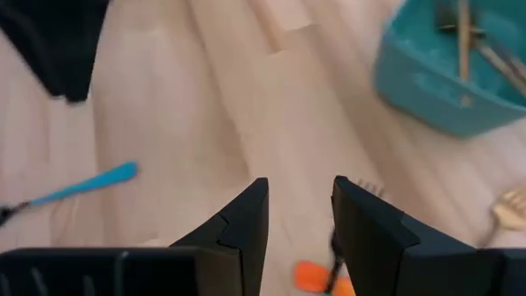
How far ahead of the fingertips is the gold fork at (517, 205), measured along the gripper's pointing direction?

114 mm.

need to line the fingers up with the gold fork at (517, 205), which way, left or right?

Right.

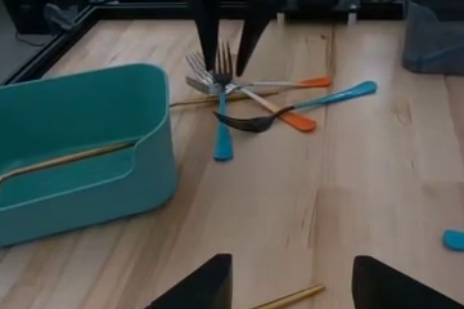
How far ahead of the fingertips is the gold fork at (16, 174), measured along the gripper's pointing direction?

239 mm.

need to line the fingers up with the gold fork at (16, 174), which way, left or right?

Left.

